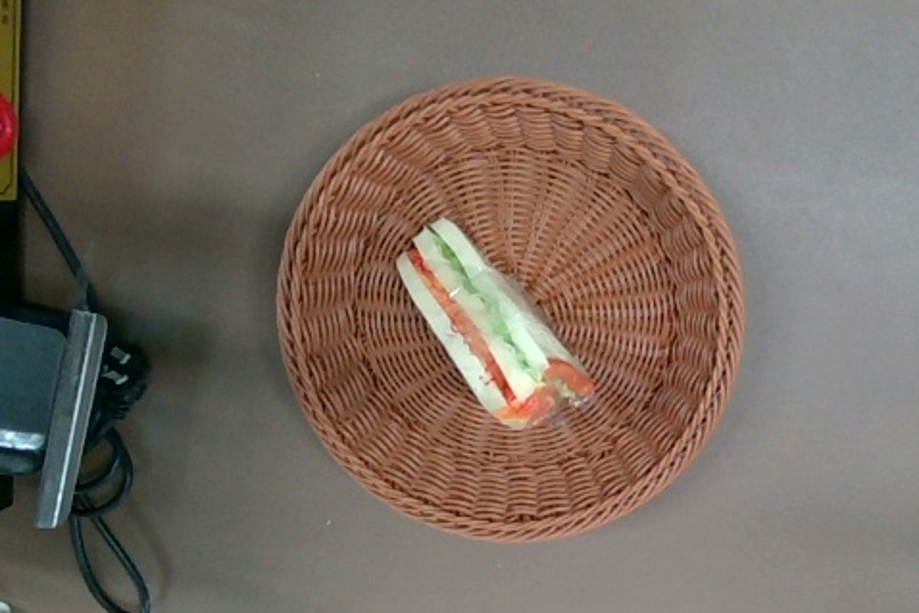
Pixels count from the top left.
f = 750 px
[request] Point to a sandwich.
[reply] (489, 333)
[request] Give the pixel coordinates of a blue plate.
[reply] This photo doesn't show any blue plate.
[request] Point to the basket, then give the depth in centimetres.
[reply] (646, 235), 49.2 centimeters
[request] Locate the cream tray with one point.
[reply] There isn't a cream tray in this view.
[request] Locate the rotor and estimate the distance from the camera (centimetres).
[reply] This photo doesn't show any rotor.
